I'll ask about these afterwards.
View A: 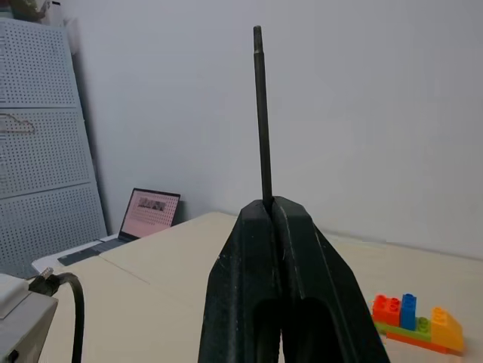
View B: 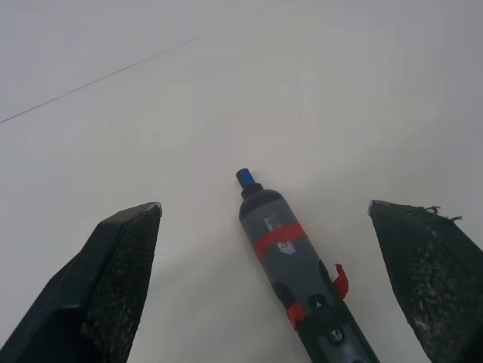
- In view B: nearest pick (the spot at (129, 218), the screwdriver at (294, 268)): the spot at (129, 218)
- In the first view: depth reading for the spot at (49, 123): 116 cm
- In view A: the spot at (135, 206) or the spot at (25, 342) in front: the spot at (25, 342)
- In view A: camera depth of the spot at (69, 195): 123 cm
